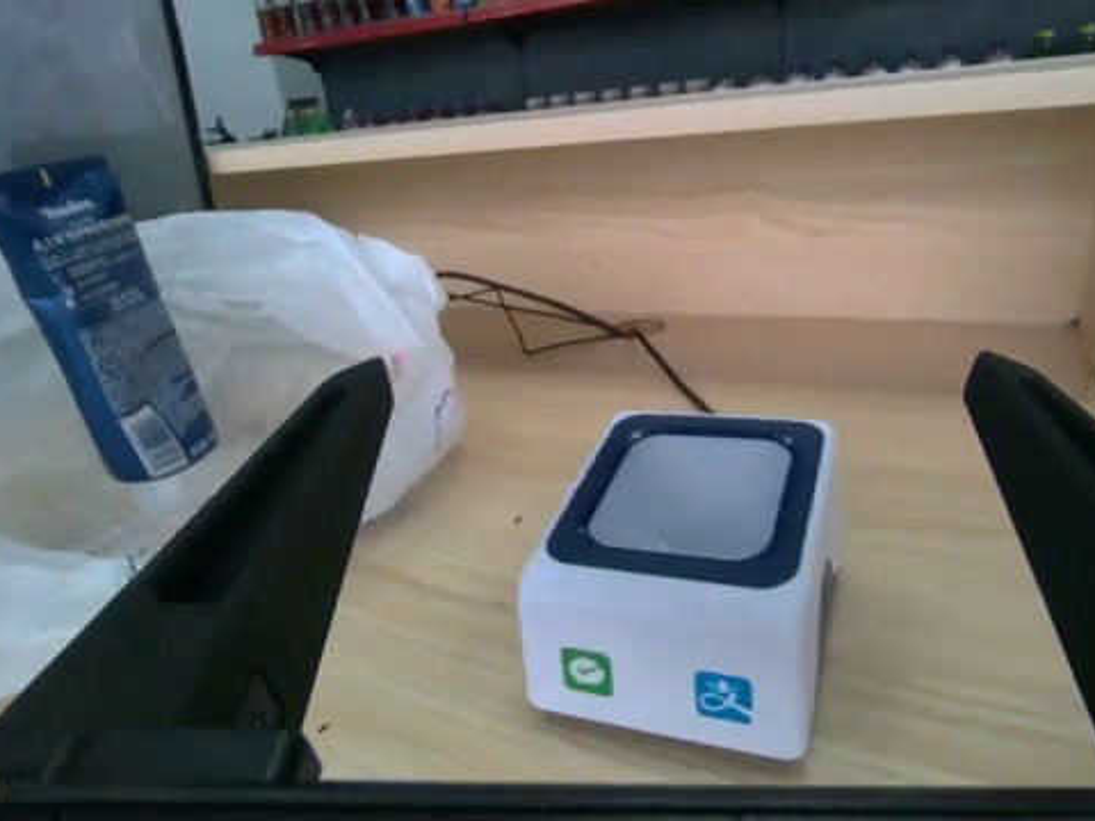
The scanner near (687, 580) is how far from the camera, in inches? 9.2 inches
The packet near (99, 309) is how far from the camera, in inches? 14.7 inches
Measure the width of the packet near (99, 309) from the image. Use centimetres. 6.5 centimetres
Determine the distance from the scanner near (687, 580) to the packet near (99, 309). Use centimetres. 33.5 centimetres
